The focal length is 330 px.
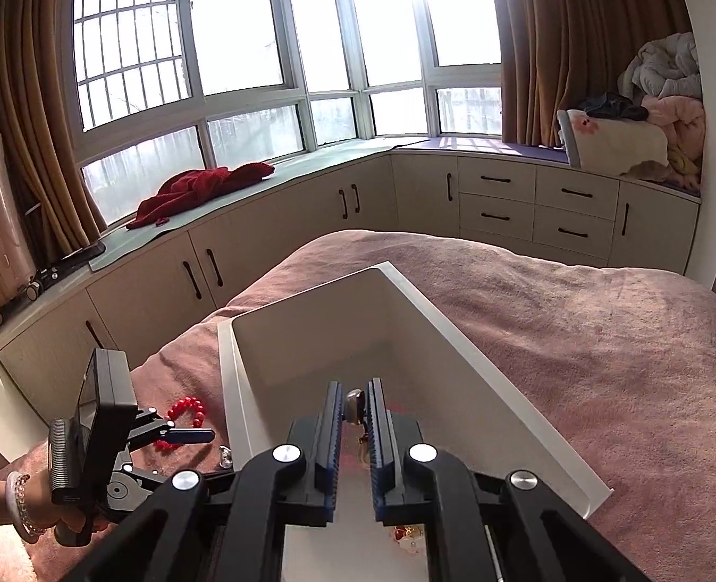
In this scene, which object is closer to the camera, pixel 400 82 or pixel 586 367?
pixel 586 367

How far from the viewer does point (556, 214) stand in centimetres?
113.7

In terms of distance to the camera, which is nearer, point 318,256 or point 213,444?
point 213,444

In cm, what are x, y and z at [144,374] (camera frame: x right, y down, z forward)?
(-32.1, 12.2, 40.4)

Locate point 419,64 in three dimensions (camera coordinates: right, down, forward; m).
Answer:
(0.399, -1.494, 1.742)

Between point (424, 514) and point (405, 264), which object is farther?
point (405, 264)

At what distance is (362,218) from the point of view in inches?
58.00

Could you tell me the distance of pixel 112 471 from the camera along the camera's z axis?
167 millimetres

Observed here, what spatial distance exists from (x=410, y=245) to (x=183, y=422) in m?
0.43

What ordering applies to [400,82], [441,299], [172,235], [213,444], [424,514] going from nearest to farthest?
[424,514]
[213,444]
[441,299]
[172,235]
[400,82]

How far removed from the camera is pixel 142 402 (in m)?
0.35

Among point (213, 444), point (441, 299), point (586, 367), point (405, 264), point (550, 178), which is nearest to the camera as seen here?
point (586, 367)

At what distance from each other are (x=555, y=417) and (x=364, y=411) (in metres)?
0.23

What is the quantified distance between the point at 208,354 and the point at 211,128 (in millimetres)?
1481

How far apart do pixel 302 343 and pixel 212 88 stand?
1.68 meters

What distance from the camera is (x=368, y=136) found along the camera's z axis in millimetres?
2220

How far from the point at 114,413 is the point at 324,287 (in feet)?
0.73

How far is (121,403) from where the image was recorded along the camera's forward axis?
0.516 feet

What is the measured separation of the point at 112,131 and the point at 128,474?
4.842 ft

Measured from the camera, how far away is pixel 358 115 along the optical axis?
7.114 feet

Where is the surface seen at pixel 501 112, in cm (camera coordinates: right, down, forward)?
(77.9, -98.1, 147.1)

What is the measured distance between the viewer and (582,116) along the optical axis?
2.913 feet

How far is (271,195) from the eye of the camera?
107.1cm
